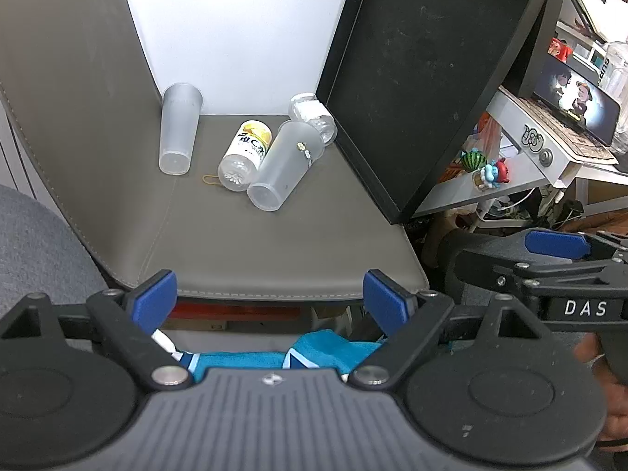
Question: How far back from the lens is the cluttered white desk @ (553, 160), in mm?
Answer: 290 mm

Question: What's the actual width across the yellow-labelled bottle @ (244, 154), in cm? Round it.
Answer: 6 cm

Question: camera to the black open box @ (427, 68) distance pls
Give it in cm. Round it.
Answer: 47 cm

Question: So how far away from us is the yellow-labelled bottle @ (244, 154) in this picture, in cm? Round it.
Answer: 54 cm

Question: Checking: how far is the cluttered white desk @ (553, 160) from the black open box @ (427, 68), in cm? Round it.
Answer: 25 cm

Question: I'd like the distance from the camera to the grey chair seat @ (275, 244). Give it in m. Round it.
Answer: 0.48 m

